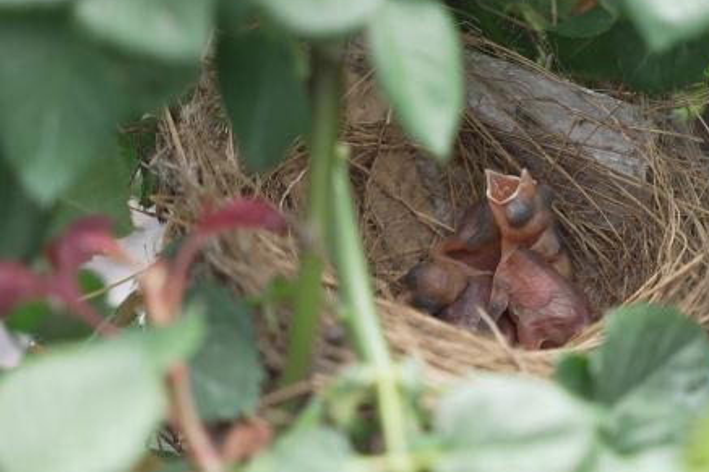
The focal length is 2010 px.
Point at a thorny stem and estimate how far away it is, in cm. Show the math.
Position in the image: (317, 213)
Opposite edges: (294, 381), (330, 54)
Size in the image = sqrt((330 - 294)**2 + (381 - 54)**2) = 329 px
Physical size ~ 5.9 cm
Distance from the camera = focal length * physical size / size in the image = 2010 * 5.9 / 329 = 36.0 cm
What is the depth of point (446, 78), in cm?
33.9
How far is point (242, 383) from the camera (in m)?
0.37
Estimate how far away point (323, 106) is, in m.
0.36
